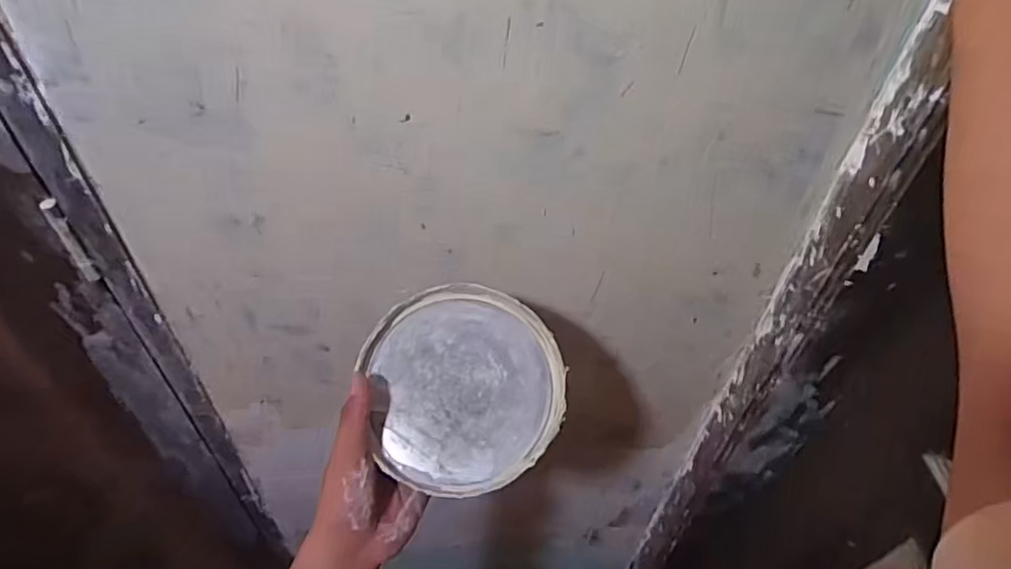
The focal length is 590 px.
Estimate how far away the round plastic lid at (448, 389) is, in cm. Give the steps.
Edges: (462, 282), (462, 499)
Real span: about 16.1 cm
Span in the image = 499 - 282 = 217 px
Distance from the camera = focal length * real span / span in the image = 590 * 16.1 / 217 = 43.8 cm
